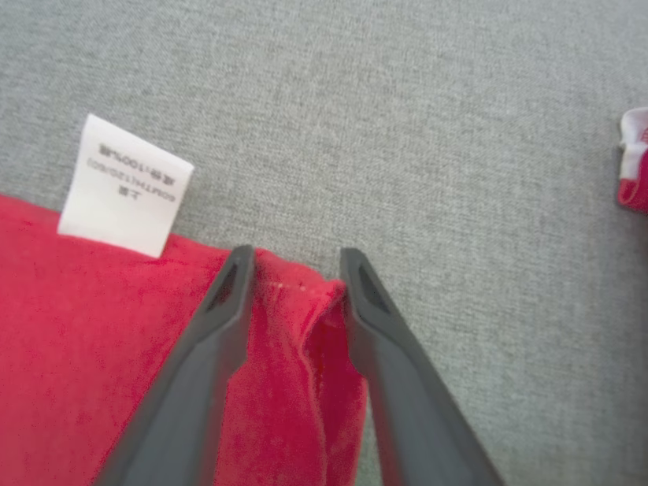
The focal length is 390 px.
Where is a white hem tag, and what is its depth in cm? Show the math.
Position in the image: (124, 185)
Opposite edges: (73, 173), (182, 201)
Size in pixels = √((182 - 73)² + (201 - 173)²) = 113 px
Real size ≈ 2.6 cm
Distance = focal length · real size / size in pixels = 390 · 2.6 / 113 = 9.0 cm
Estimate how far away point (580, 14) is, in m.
0.167
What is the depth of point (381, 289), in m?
0.091
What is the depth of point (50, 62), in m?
0.130
